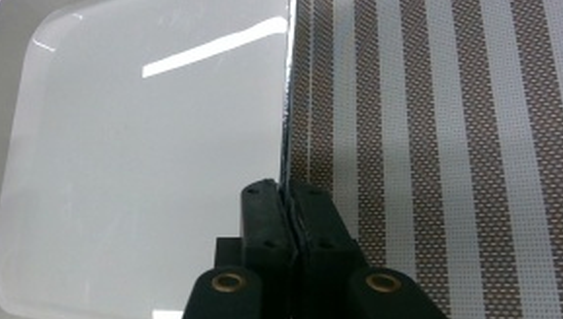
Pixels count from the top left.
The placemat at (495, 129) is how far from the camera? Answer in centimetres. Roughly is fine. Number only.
18
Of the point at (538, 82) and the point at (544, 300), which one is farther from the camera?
point at (538, 82)
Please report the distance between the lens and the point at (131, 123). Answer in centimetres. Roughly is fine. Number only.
17
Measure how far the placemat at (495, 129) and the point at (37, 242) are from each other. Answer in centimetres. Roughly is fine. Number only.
19
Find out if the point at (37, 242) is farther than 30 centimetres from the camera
no
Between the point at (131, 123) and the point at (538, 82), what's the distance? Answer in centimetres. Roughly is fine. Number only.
16
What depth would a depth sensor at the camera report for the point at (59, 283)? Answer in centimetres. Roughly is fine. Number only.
15
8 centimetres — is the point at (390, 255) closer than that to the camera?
no
